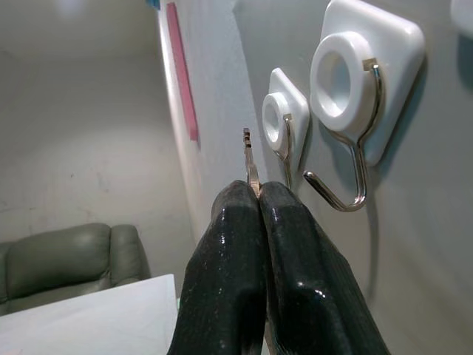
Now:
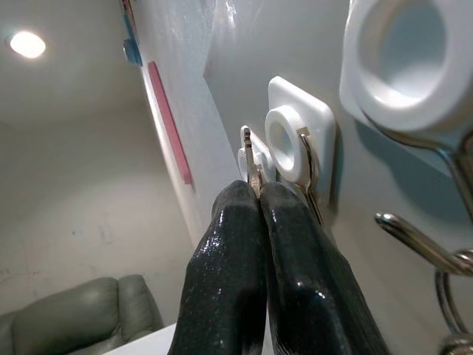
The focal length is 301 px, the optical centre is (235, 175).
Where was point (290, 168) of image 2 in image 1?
[338, 115]
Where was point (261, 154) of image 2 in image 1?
[295, 102]
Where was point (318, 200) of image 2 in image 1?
[367, 154]
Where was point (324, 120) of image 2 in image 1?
[407, 45]
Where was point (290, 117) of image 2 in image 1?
[356, 43]
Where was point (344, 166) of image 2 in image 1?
[418, 112]
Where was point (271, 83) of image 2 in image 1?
[332, 3]
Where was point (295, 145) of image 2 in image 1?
[357, 80]
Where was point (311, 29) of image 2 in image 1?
out of view
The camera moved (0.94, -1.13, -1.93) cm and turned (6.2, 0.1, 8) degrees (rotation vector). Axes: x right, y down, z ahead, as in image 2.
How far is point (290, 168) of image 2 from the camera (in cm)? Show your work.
Same point in image 1: (338, 115)
Lens distortion: small
Without the rotation = (338, 115) rotated by (-6.2, -0.1, -8) degrees = (329, 135)
Parallax in x = 329 - 290 = 39 px
Pixels from centre = 329 - 235 = 94 px
Depth = (focal length * move right - pixels from centre * move ahead) / parallax = (301 * 0.94 - 94 * (-1.93)) / 39 = (282.94 - (-181.42)) / 39 = 464.36 / 39 = 11.9 cm
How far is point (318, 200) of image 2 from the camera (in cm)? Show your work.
Same point in image 1: (367, 154)
Lens distortion: small
Without the rotation = (367, 154) rotated by (-6.2, -0.1, -8) degrees = (364, 168)
Parallax in x = 364 - 318 = 46 px
Pixels from centre = 364 - 235 = 129 px
Depth = (focal length * move right - pixels from centre * move ahead) / parallax = (301 * 0.94 - 129 * (-1.93)) / 46 = (282.94 - (-248.97)) / 46 = 531.91 / 46 = 11.6 cm
